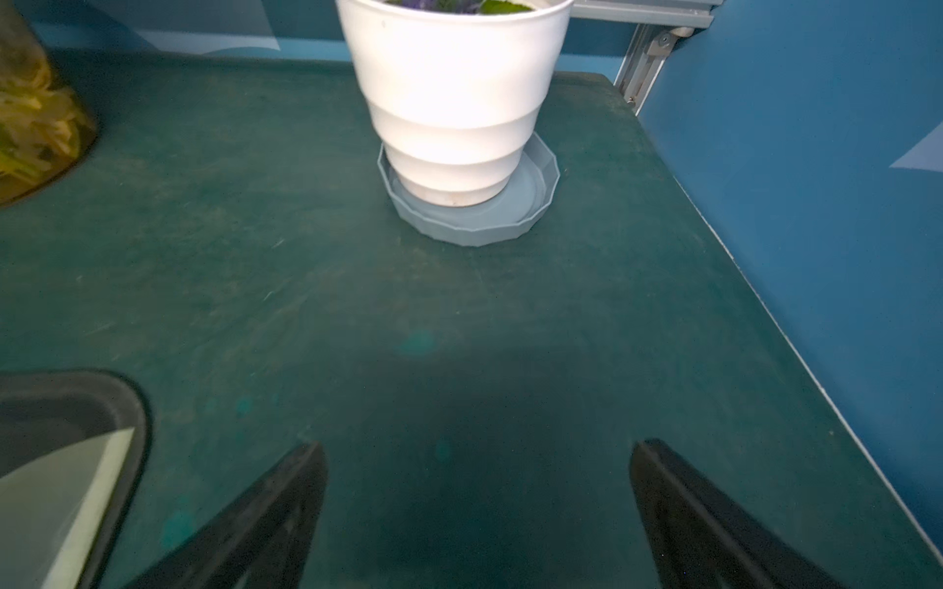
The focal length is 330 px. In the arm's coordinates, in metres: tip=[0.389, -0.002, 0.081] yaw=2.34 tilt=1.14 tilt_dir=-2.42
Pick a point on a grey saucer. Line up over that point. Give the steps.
Grey saucer: pixel (474, 225)
Going straight down, the gripper lands at: (455, 507)
Error right in the picture ≈ 0.007 m
Error up in the picture ≈ 0.159 m
Picture right, in the arm's axes = (cos(yaw), sin(yaw)) = (cos(2.34), sin(2.34)) = (-0.696, 0.718)
Picture up, in the arm's axes = (-sin(yaw), cos(yaw)) = (-0.718, -0.696)
Move = error right * picture right + error up * picture up = 0.007 * (-0.696, 0.718) + 0.159 * (-0.718, -0.696) = (-0.119, -0.106) m
Goal = tip + move = (0.389, -0.002) + (-0.119, -0.106) = (0.270, -0.108) m
Length of the move = sqrt((-0.119)^2 + (-0.106)^2) = 0.159 m
Lined up already (within 0.02 m)? 0.159 >= 0.02, so no
